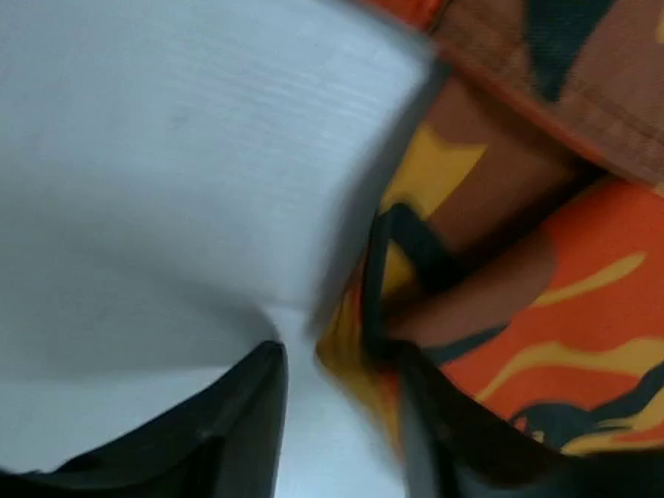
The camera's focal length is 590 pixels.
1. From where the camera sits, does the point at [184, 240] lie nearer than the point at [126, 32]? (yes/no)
no
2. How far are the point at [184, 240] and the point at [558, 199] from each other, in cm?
9.1
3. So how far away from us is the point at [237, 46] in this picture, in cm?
11.2
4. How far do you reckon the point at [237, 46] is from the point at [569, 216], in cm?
8.7
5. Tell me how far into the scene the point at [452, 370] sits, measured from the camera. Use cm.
15.6
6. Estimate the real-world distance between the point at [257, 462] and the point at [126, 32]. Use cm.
8.3
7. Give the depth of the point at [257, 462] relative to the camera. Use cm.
11.4
